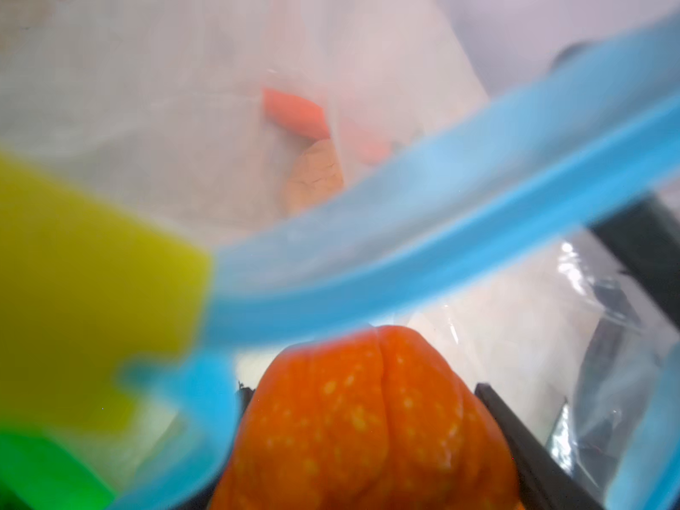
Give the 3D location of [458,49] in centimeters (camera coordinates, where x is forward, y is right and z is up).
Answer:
(40.4, 17.8, 28.9)

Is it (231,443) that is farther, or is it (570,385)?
(570,385)

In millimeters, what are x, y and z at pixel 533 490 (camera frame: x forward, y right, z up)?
(58, 40, -45)

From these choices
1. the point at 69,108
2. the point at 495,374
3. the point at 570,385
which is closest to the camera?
the point at 69,108

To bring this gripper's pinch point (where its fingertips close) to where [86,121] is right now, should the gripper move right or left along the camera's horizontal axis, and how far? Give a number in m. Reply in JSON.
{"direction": "left", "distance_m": 0.185}

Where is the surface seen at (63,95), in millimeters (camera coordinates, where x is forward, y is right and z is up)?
(209, -192, 104)

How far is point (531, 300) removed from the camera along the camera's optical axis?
37.5cm

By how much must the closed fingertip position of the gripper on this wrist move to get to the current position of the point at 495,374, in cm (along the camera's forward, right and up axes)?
(23.2, 17.7, -8.4)

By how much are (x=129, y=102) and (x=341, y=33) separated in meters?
0.228

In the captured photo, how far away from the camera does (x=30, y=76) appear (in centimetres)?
20.4

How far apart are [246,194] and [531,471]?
241 mm

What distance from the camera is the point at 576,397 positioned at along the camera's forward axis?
0.379 meters

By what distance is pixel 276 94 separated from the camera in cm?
27.3

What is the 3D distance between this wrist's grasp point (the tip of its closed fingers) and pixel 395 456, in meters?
0.042

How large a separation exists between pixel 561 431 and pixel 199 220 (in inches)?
18.75

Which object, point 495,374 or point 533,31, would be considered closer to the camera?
point 495,374

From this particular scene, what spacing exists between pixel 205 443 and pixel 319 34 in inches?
13.99

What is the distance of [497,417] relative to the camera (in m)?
0.076

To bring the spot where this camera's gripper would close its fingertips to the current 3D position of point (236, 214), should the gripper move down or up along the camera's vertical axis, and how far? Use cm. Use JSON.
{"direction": "up", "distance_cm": 7.9}

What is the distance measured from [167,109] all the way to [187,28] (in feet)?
0.253

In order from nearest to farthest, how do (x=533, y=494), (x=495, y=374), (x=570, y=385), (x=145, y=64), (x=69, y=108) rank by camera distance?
(x=533, y=494) → (x=69, y=108) → (x=145, y=64) → (x=495, y=374) → (x=570, y=385)

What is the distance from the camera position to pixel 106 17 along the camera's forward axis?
0.745 ft

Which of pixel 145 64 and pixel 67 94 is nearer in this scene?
pixel 67 94

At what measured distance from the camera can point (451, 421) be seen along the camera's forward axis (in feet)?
0.199

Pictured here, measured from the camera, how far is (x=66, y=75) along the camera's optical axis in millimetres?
212

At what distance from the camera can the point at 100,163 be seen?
211 mm

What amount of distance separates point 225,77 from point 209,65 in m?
0.014
